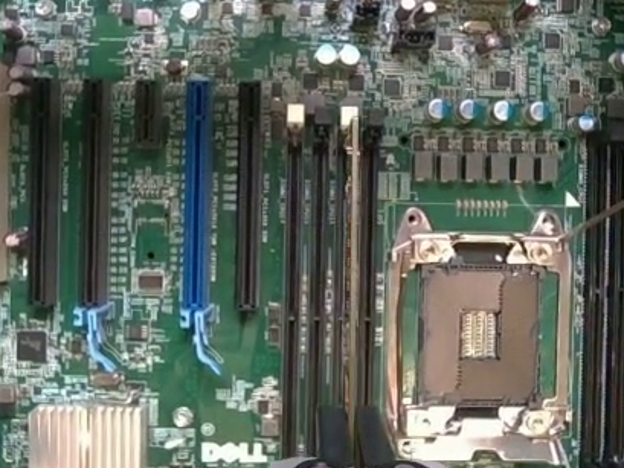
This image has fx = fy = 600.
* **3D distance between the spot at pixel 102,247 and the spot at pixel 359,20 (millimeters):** 138
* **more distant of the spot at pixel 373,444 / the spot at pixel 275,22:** spot at pixel 275,22
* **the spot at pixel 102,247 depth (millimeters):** 244
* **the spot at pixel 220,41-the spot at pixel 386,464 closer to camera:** spot at pixel 386,464
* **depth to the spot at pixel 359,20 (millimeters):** 236
